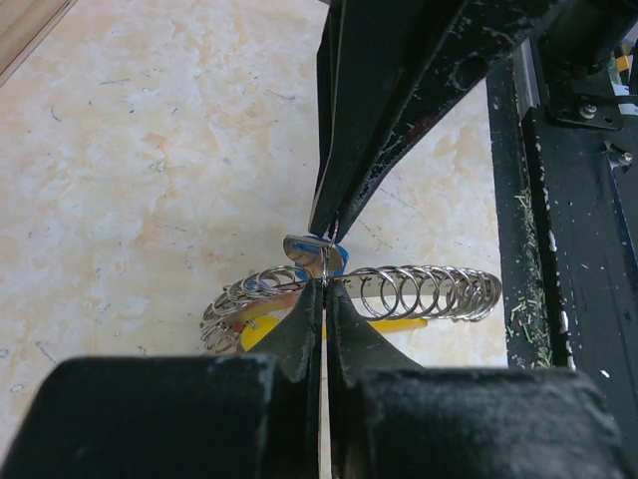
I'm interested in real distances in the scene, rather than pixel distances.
How far is pixel (609, 70) to pixel (605, 328)?
=> 281mm
Next: depth of pixel (609, 70) minus depth of pixel (98, 87).
=> 66mm
How far is pixel (605, 328) from where the picture was taken?
=> 268mm
What's the range from the camera to pixel (416, 239)?
=> 288mm
please estimate depth for pixel (26, 365)
=> 224mm
